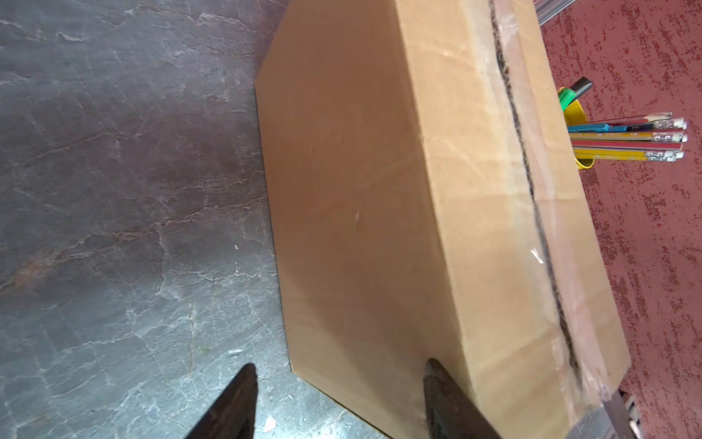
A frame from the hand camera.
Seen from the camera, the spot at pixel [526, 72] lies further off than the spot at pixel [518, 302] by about four centimetres.
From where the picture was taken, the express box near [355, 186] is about twelve centimetres away.
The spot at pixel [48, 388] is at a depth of fourteen centimetres.
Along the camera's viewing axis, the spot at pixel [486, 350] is nine centimetres out.
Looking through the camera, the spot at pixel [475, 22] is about twelve centimetres away.
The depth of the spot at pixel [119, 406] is sixteen centimetres.
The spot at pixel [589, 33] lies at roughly fifty-five centimetres from the camera.
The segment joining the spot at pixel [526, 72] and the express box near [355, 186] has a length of ten centimetres.
